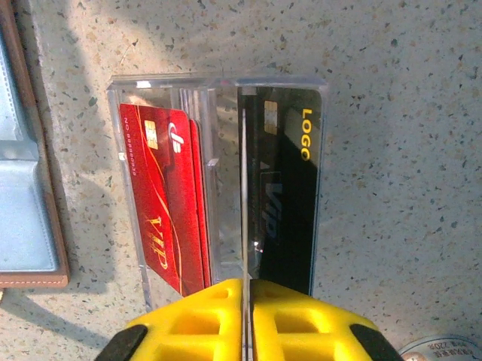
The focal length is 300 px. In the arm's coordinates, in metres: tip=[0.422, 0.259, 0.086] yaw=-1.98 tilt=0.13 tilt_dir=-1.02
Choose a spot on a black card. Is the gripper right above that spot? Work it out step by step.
Black card: pixel (290, 188)
Where the gripper would land: (235, 201)
Offset right in the image: about 0.016 m
Offset up in the image: about 0.029 m
Image right, in the arm's axes = (cos(yaw), sin(yaw)) = (cos(-1.98), sin(-1.98)) = (-0.398, -0.917)
Image up, in the arm's axes = (-sin(yaw), cos(yaw)) = (0.917, -0.398)
Move = offset right * image right + offset up * image up = 0.016 * (-0.398, -0.917) + 0.029 * (0.917, -0.398) = (0.020, -0.026) m
New position = tip + move = (0.422, 0.259) + (0.020, -0.026) = (0.442, 0.233) m
Length of the move = sqrt(0.020^2 + (-0.026)^2) = 0.033 m
Lined up (within 0.02 m)? 0.033 >= 0.02, so no
